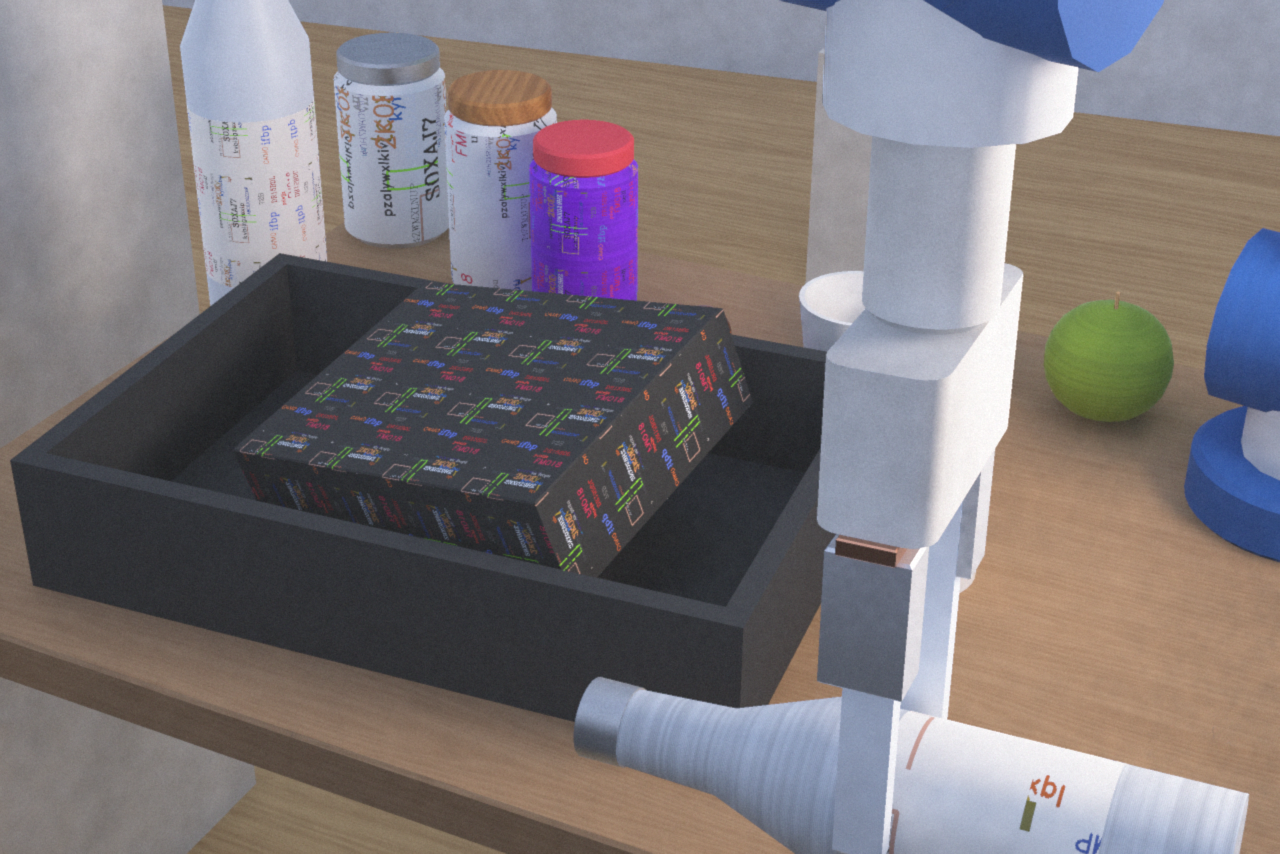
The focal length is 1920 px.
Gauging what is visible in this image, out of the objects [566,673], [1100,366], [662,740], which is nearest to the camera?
[662,740]

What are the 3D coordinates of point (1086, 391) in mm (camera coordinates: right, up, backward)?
(257, 20, -1105)

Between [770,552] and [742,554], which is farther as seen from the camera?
[742,554]

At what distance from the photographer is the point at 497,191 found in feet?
4.01

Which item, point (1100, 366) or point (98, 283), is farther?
point (98, 283)

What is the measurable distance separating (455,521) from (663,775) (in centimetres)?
24.9

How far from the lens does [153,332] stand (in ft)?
4.99

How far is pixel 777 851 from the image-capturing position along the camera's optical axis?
32.15 inches

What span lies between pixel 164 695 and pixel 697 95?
265.1 centimetres

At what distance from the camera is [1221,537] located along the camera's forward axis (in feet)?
3.37

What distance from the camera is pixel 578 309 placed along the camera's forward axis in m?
1.00

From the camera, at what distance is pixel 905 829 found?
0.64 meters

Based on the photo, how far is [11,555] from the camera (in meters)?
1.01

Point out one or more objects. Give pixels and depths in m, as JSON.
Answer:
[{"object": "jar", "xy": [493, 174], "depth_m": 1.216}]

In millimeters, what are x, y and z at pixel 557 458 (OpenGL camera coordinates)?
(-38, -15, -885)

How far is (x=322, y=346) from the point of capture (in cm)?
116.1

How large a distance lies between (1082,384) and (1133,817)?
519 millimetres

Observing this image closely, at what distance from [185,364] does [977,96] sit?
636mm
